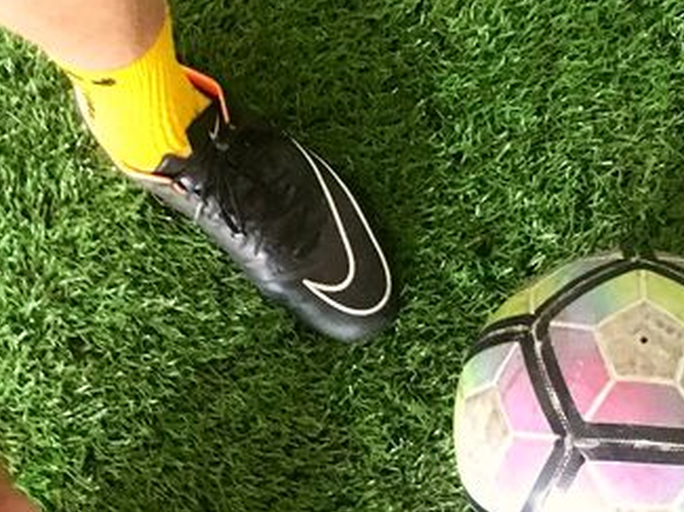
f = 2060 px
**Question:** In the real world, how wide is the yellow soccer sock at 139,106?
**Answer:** About 0.09 m

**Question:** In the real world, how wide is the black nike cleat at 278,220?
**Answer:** About 0.09 m

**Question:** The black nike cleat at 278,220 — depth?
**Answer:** About 1.36 m

